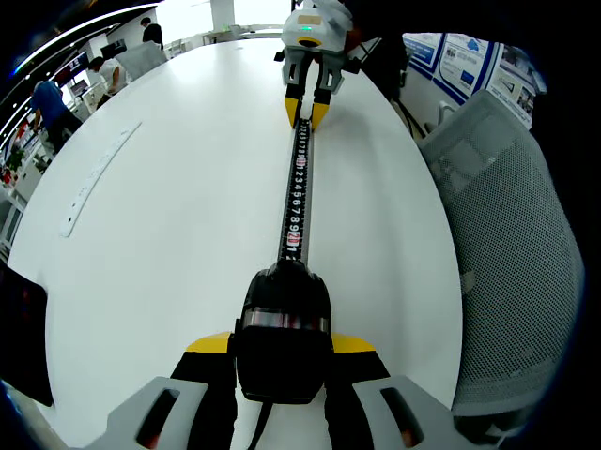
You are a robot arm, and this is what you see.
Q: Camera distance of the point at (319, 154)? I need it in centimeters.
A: 24.9 centimeters
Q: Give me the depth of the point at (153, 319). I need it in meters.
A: 0.152 meters
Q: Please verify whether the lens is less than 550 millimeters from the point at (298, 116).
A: yes
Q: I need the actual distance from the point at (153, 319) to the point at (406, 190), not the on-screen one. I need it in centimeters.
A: 33.1 centimeters
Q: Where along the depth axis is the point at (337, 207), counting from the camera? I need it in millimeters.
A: 212 millimeters
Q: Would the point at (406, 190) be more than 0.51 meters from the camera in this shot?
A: no
